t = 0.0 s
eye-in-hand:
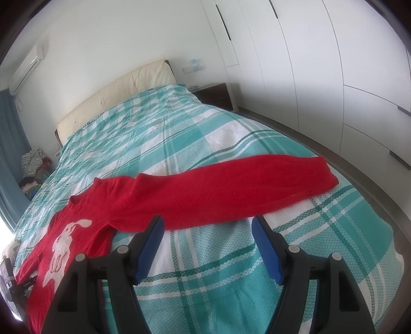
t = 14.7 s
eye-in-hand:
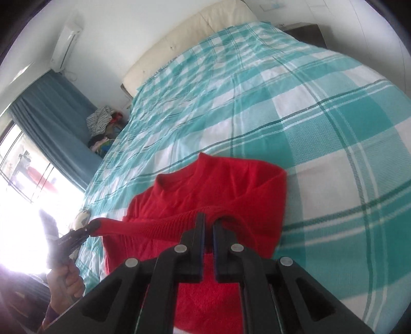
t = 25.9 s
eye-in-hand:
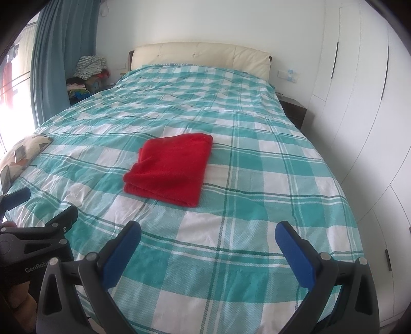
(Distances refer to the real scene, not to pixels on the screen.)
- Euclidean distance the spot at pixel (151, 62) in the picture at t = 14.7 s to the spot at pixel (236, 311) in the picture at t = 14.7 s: 184.6 centimetres
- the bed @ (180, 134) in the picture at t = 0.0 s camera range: 39.6 centimetres
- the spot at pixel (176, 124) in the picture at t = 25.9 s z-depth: 59.5 centimetres
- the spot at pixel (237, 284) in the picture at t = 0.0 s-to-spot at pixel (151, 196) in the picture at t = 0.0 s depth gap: 13.1 centimetres
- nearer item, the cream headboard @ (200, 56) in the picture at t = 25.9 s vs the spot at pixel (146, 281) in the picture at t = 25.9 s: The spot at pixel (146, 281) in the picture at t = 25.9 s
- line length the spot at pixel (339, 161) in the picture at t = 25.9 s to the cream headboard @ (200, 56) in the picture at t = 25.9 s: 170.5 centimetres
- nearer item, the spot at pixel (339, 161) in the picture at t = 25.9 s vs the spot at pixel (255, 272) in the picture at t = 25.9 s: The spot at pixel (255, 272) in the picture at t = 25.9 s
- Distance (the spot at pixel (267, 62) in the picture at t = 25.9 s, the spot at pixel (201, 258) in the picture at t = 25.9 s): 183.4 centimetres
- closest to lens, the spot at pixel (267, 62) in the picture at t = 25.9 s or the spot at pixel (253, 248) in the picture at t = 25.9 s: The spot at pixel (253, 248) in the picture at t = 25.9 s
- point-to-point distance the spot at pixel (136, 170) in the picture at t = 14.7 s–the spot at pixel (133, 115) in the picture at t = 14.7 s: 122.2 centimetres
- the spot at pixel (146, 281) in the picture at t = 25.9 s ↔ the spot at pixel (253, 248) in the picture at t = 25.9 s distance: 19.9 centimetres
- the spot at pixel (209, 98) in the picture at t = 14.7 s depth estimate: 49.5 centimetres
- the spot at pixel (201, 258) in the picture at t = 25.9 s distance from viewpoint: 24.8 centimetres
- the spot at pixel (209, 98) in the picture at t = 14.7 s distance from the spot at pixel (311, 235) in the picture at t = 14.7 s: 50.1 centimetres
